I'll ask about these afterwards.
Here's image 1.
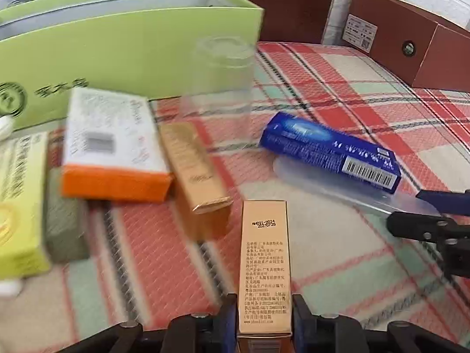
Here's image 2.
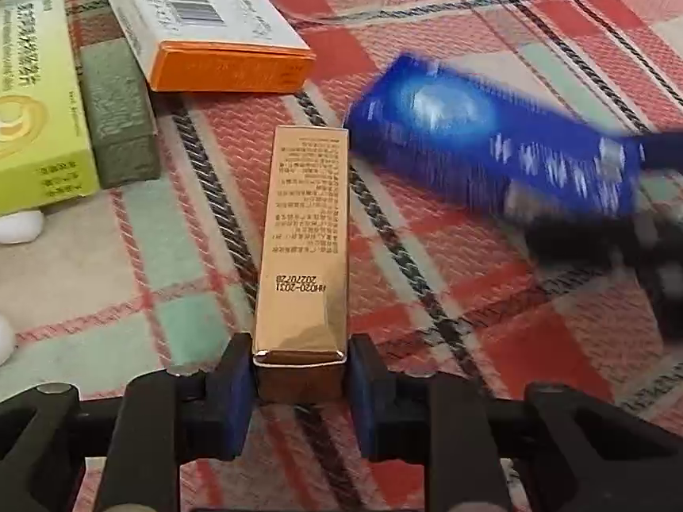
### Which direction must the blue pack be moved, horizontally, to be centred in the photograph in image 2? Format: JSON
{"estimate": "left"}

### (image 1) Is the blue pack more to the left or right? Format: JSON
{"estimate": "right"}

